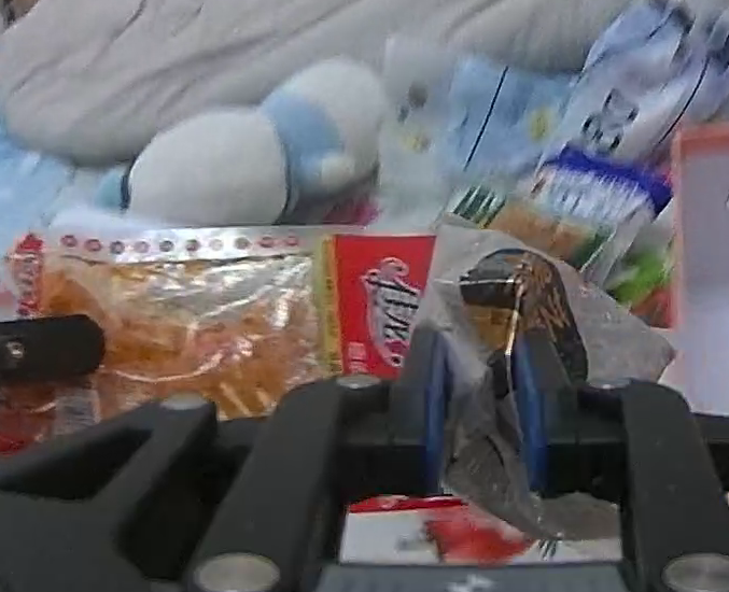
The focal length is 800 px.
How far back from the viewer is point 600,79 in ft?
1.785

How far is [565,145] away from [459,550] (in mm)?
300

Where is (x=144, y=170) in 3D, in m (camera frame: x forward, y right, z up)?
(0.604, -0.173, 0.093)

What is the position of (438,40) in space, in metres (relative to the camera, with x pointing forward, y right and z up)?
(0.673, 0.063, 0.223)

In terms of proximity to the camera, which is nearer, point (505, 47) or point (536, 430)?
point (536, 430)

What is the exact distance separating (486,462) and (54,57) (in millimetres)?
1085

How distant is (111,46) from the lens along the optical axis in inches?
40.12

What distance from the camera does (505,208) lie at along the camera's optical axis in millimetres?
531

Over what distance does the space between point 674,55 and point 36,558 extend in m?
0.578

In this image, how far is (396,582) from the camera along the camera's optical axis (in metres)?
0.061

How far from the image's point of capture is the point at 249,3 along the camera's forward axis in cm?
94.9

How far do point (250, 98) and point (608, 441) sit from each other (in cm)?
68.8

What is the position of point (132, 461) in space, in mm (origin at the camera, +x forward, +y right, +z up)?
(80, -24, -18)

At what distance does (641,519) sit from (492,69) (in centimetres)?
61.7

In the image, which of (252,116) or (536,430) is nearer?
(536,430)

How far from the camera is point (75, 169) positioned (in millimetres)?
869

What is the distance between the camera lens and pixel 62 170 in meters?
0.878

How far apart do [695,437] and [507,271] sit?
7.4 centimetres

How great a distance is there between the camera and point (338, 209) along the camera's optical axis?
0.657 m

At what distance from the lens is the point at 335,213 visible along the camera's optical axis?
0.651 meters

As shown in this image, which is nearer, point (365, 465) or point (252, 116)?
point (365, 465)
